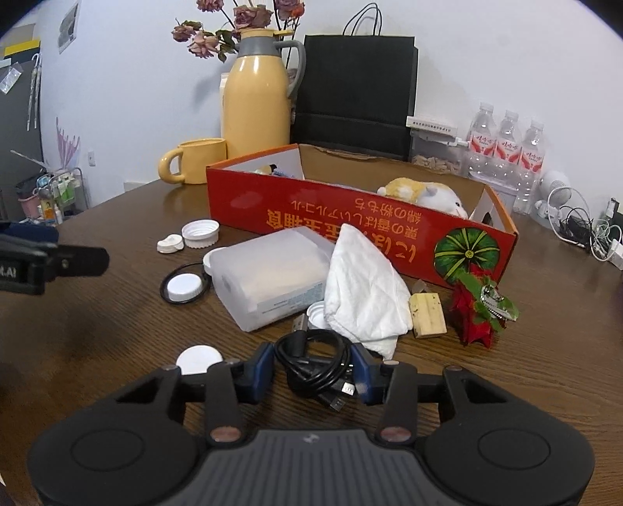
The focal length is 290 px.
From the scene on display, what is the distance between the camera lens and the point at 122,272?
0.24m

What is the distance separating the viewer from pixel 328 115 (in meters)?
0.56

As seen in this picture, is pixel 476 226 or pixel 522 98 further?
pixel 522 98

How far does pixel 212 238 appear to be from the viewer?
289mm

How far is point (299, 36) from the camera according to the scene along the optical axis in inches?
21.95

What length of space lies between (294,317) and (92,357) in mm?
152

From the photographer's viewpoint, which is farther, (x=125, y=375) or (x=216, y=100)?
(x=216, y=100)

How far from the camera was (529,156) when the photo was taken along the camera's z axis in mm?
454

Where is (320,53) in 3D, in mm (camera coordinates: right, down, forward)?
(21, -501, 494)

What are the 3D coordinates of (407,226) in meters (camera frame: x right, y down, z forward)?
(0.083, -0.047, 0.238)

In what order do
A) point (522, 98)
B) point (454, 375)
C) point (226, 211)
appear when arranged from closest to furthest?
point (454, 375)
point (226, 211)
point (522, 98)

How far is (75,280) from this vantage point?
0.23 m

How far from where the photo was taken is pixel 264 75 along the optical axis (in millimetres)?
440

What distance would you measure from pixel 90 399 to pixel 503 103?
0.82 meters

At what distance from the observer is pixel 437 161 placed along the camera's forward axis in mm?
496

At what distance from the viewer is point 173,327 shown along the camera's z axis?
0.622 ft

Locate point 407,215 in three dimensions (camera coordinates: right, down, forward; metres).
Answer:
(0.081, -0.055, 0.233)

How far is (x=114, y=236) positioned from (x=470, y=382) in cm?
39.4

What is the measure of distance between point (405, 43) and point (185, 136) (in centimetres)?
79.3

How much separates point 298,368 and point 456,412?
0.274ft

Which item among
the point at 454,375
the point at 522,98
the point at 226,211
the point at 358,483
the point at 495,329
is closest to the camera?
the point at 358,483

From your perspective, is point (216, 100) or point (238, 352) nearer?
point (238, 352)

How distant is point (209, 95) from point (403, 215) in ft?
2.81
